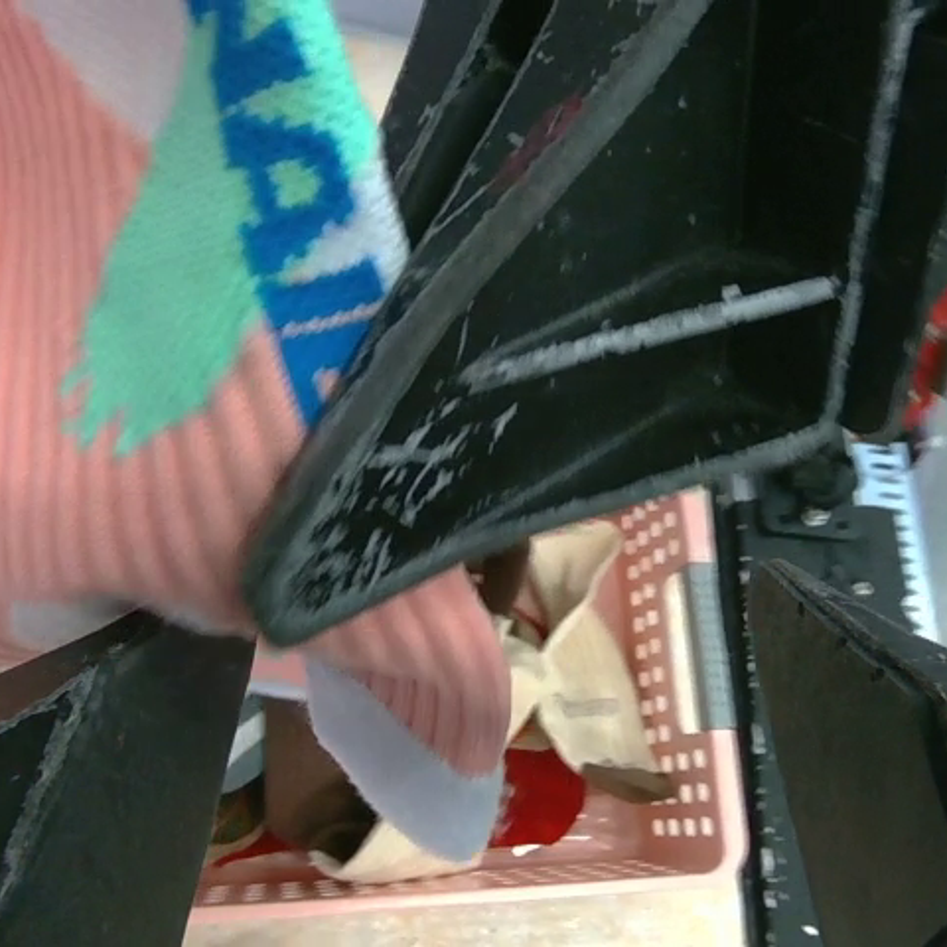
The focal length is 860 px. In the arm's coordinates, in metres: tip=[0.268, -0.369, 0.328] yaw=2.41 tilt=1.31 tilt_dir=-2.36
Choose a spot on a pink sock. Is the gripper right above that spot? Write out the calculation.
Pink sock: at (146, 277)
Going straight down, the gripper lands at: (501, 584)
Gap right in the image ≈ -0.050 m
Gap up in the image ≈ 0.009 m
Image right, in the arm's axes = (cos(yaw), sin(yaw)) = (cos(2.41), sin(2.41)) = (-0.744, 0.668)
Image up, in the arm's axes = (-sin(yaw), cos(yaw)) = (-0.668, -0.744)
Move = gap right * image right + gap up * image up = -0.050 * (-0.744, 0.668) + 0.009 * (-0.668, -0.744) = (0.031, -0.040) m
New position = tip + move = (0.268, -0.369) + (0.031, -0.040) = (0.299, -0.409) m
Distance to move = sqrt(0.031^2 + (-0.040)^2) = 0.051 m
Lined up (within 0.02 m)? 0.051 >= 0.02, so no
